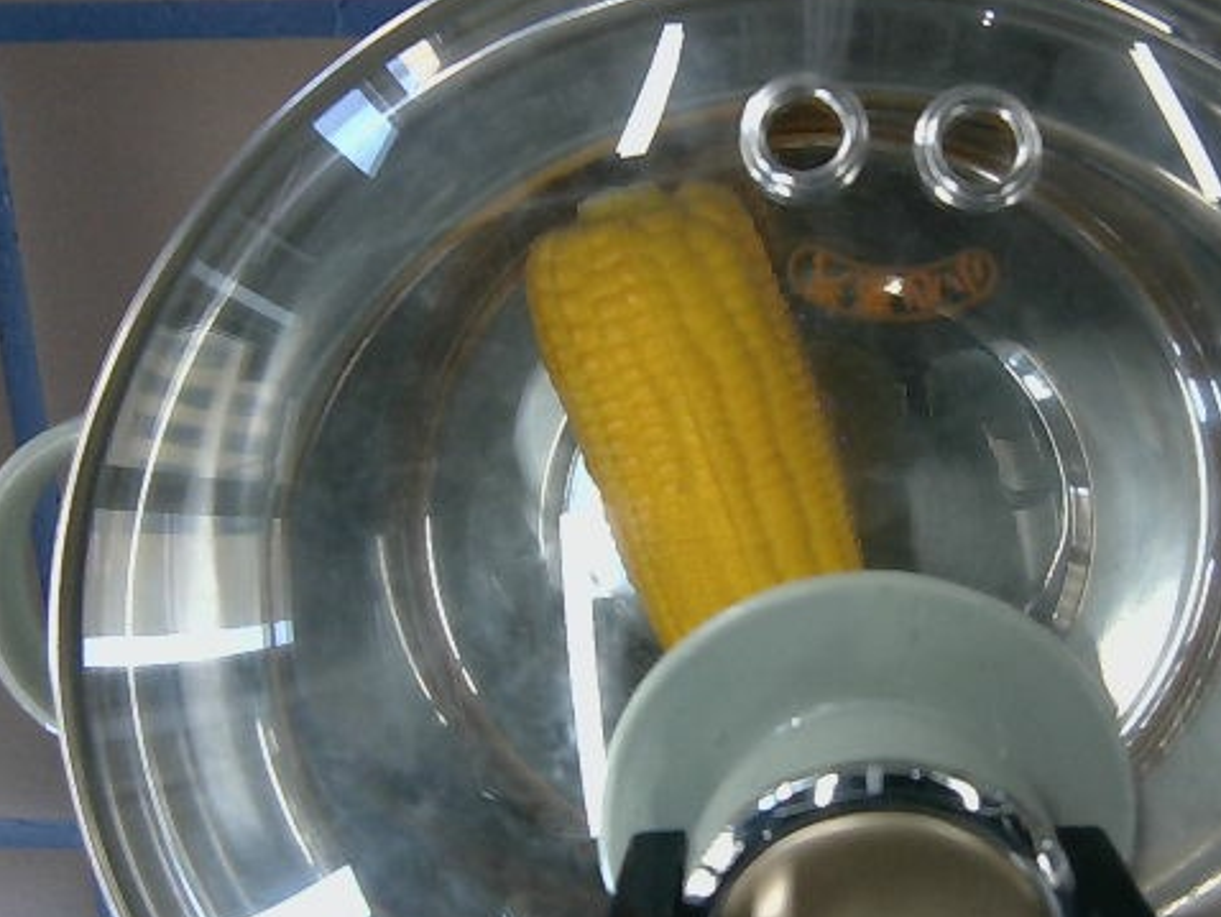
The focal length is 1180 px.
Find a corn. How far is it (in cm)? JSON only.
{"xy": [660, 318], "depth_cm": 22.2}
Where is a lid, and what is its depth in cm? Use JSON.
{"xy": [1194, 353], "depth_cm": 25.2}
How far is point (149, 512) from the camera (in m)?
0.188
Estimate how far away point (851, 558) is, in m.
0.250
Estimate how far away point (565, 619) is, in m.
0.282
